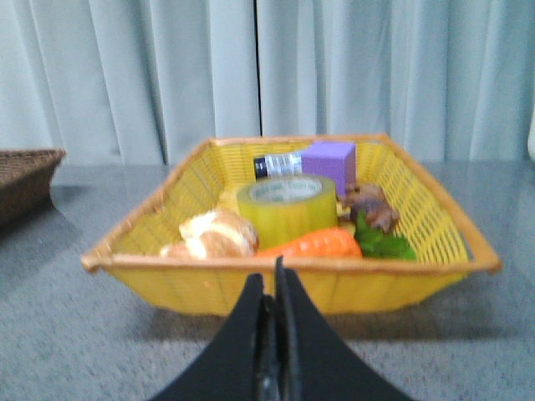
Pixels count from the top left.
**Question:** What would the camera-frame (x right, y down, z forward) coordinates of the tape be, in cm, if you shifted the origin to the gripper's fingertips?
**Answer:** [1.7, -1.4, 29.0]

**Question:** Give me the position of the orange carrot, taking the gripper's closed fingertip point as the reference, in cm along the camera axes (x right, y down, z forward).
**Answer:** [5.8, 1.2, 24.1]

